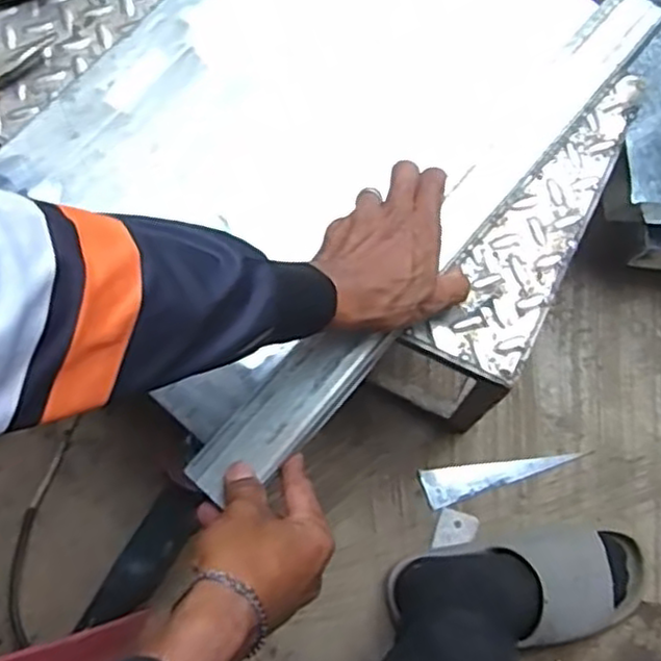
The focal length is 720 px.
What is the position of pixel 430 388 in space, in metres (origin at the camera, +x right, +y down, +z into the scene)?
(0.117, 0.067, 0.837)

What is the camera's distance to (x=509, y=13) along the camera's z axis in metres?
0.593

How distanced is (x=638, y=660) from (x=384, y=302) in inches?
21.52

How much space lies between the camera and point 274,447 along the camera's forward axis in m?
0.513

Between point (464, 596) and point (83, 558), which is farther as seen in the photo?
point (83, 558)

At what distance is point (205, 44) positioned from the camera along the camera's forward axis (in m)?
0.632

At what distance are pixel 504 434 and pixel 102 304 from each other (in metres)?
0.605

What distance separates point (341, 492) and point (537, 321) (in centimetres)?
36.8

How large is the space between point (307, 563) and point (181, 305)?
18.0 centimetres

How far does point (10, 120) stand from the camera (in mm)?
625

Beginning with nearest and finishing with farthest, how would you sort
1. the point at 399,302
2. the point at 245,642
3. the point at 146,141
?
the point at 245,642, the point at 399,302, the point at 146,141

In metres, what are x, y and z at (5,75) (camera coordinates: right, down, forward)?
(-0.276, -0.218, 0.622)

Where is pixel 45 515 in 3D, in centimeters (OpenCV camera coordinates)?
(-31.5, 20.4, 83.8)

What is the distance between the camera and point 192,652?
0.369 m

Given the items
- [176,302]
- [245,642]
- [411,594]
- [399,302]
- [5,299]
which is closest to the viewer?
[5,299]

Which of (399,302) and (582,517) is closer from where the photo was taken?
(399,302)

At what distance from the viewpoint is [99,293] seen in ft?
1.033

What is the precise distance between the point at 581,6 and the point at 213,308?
1.460 ft

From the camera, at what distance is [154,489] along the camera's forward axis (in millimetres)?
828

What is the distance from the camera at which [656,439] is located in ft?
2.673

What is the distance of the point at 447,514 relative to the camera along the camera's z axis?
0.809 meters

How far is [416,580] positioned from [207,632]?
15.27 inches

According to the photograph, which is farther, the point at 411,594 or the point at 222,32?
the point at 411,594
